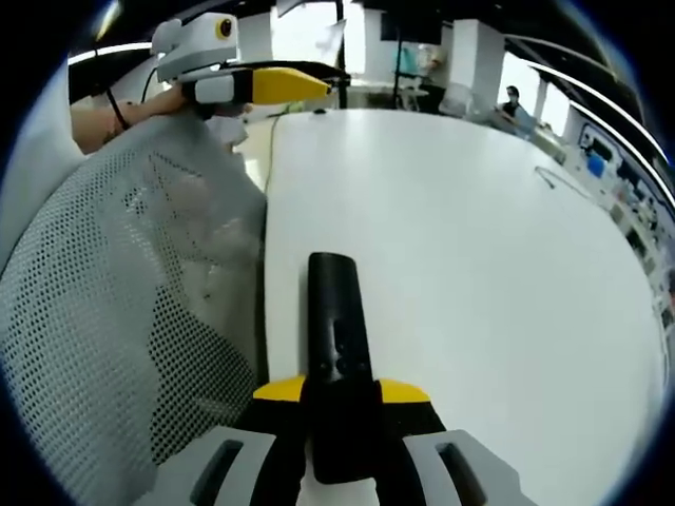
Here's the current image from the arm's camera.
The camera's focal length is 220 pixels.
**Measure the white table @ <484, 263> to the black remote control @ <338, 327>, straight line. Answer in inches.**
I'd say 6.3 inches.

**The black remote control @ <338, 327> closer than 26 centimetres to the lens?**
yes

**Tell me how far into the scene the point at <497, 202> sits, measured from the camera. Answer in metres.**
Roughly 0.249 metres from the viewpoint.

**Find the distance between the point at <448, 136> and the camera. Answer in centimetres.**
It's about 42.8 centimetres away.

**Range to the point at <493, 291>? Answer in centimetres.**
Estimated at 16.3 centimetres.

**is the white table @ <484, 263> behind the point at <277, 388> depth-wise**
yes

